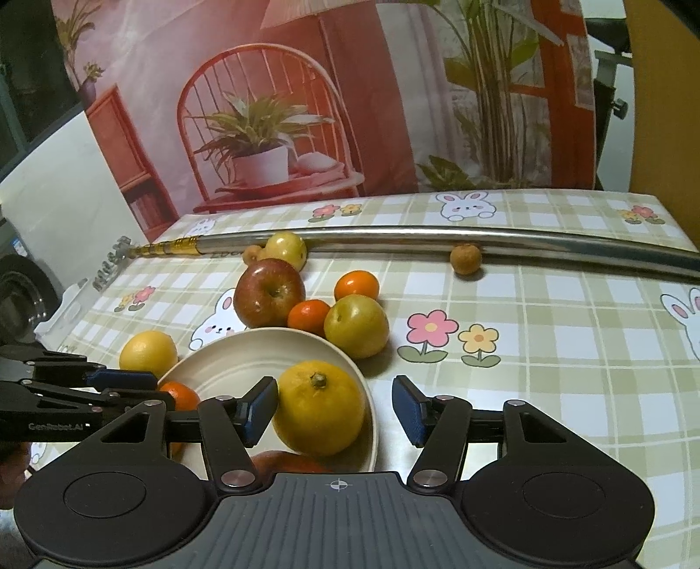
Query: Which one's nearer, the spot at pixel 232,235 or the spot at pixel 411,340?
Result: the spot at pixel 411,340
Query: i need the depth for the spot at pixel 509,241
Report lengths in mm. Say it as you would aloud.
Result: two hundred seventy-five millimetres
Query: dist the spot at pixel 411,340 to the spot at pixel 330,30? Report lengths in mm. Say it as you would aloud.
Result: five hundred seventy-four millimetres
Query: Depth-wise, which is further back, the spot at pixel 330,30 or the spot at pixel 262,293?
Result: the spot at pixel 330,30
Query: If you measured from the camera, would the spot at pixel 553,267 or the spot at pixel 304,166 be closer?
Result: the spot at pixel 553,267
